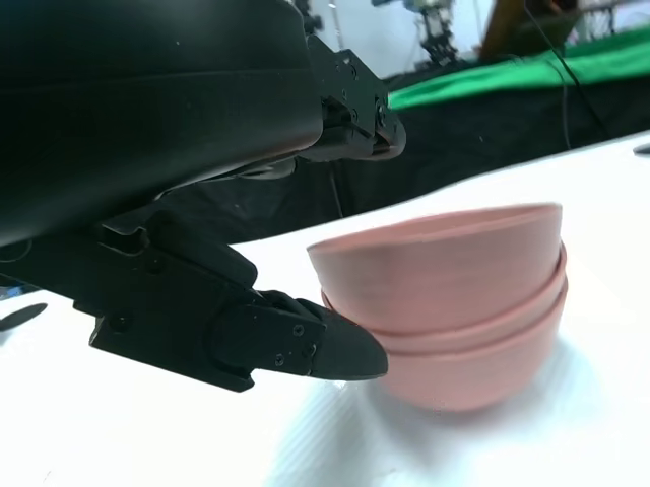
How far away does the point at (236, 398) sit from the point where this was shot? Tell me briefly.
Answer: The range from the camera to the point at (236, 398) is 0.246 m.
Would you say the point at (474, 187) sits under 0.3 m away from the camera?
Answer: no
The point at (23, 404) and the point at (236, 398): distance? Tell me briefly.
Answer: Between the point at (23, 404) and the point at (236, 398), the distance is 0.179 m.
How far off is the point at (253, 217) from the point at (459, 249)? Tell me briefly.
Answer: The point at (459, 249) and the point at (253, 217) are 0.660 m apart.
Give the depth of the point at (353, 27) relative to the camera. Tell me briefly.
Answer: The z-distance from the camera to the point at (353, 27) is 1.675 m.
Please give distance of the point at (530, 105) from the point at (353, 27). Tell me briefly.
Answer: The straight-line distance between the point at (530, 105) and the point at (353, 27) is 1.151 m.
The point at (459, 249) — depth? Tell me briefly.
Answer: The depth of the point at (459, 249) is 0.139 m.
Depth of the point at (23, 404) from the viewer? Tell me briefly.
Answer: The point at (23, 404) lies at roughly 0.297 m from the camera.
